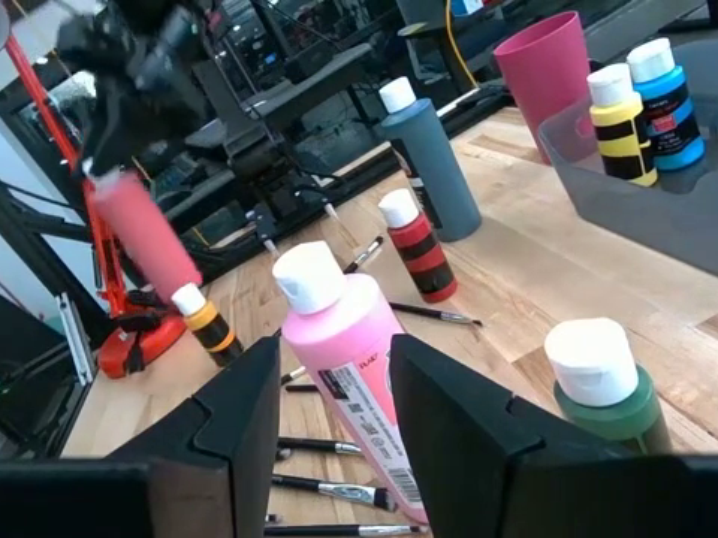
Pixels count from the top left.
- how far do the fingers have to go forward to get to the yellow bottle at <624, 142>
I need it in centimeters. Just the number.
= 30.5
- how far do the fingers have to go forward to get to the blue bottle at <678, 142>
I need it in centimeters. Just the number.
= 30.2
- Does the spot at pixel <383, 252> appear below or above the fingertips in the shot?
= above
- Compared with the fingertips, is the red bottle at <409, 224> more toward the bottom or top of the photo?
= top
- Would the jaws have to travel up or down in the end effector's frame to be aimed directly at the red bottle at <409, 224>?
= down
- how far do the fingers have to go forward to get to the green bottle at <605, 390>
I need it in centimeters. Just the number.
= 4.7
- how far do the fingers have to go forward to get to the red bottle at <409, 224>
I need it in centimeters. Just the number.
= 28.6
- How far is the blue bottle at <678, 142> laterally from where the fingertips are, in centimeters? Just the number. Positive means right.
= +29.6
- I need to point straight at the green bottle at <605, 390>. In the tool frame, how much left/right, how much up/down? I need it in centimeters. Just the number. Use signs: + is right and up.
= +9.7, -4.3
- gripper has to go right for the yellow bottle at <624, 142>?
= yes
